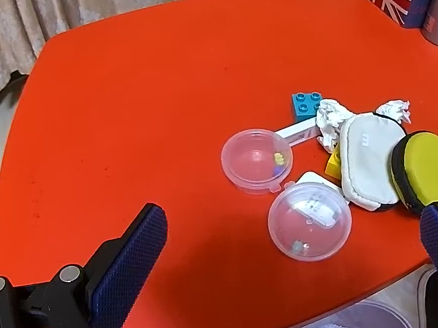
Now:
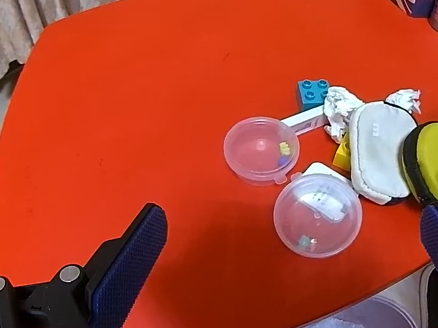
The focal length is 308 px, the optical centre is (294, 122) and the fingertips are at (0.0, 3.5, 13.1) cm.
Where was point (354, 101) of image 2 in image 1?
[345, 113]
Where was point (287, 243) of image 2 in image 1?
[281, 247]
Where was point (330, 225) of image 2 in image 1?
[322, 231]
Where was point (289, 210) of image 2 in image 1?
[283, 216]
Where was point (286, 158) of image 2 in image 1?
[280, 168]
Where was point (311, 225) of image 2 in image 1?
[304, 231]
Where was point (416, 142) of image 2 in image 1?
[403, 151]
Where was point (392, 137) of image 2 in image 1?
[381, 147]
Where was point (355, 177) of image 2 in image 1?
[346, 185]
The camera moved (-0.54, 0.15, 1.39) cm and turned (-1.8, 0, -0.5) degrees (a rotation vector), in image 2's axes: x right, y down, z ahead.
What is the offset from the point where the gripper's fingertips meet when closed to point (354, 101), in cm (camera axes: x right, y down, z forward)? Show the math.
Same point in image 1: (345, 113)
Lens distortion: small
Without the rotation = (345, 113) rotated by (1.8, 0, 0.5) degrees = (345, 104)
Disparity in x = 345 − 354 = -9 px, too small to triangulate
Depth by eye ≈ 25.9 cm
Right of the camera ≈ 5.2 cm
Down from the camera ≈ -1.8 cm
From the fingertips = (right, down, depth) − fingertips = (5.2, -1.8, 25.9) − (0.0, 3.5, 13.1) = (5.2, -5.3, 12.8) cm
If I closed now, would that point be between the fingertips? no
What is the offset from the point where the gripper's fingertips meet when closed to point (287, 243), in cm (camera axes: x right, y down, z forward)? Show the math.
Same point in image 1: (281, 247)
Lens distortion: small
Without the rotation = (281, 247) rotated by (1.8, 0, 0.5) degrees = (280, 236)
Disparity in x = 280 − 287 = -7 px, too small to triangulate
Depth by eye ≈ 19.6 cm
Right of the camera ≈ -0.4 cm
Down from the camera ≈ 8.1 cm
From the fingertips = (right, down, depth) − fingertips = (-0.4, 8.1, 19.6) − (0.0, 3.5, 13.1) = (-0.4, 4.6, 6.5) cm
If I closed now, would that point be between the fingertips? no
